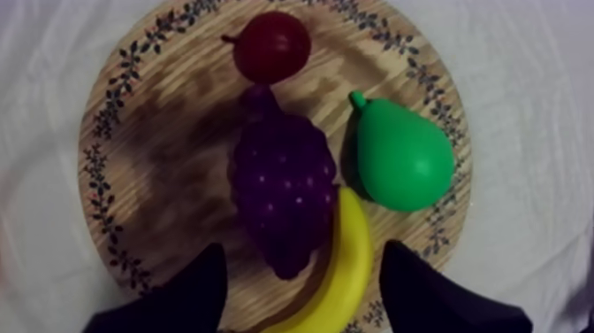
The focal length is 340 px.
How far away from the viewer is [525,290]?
11.60 inches

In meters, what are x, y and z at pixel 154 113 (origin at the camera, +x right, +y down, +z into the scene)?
(-0.114, -0.045, 0.255)

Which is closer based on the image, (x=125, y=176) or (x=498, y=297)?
(x=125, y=176)

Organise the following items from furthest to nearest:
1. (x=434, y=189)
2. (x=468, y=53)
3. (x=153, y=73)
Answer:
(x=468, y=53), (x=153, y=73), (x=434, y=189)

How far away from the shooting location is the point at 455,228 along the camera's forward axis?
280 millimetres

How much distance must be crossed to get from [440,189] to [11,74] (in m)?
0.400

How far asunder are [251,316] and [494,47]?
0.343 metres

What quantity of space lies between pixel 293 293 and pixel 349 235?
0.072 meters

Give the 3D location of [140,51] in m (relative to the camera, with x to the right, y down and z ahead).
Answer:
(-0.128, -0.096, 0.248)

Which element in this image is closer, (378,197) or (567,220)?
(378,197)

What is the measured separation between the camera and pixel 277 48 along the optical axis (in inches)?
9.07

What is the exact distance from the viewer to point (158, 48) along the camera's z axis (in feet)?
0.822

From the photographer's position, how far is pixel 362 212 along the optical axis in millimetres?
267

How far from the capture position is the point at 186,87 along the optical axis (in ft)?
0.846

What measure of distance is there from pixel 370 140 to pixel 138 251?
0.205 m

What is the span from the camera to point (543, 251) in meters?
0.295

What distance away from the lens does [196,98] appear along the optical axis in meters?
0.260

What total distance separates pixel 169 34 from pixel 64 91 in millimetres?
112

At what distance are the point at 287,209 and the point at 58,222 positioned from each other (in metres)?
0.215

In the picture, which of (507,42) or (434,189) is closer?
(434,189)

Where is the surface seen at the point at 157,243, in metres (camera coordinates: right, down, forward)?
(-0.114, 0.061, 0.261)

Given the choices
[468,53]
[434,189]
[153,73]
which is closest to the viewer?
[434,189]

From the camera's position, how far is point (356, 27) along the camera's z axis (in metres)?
0.264
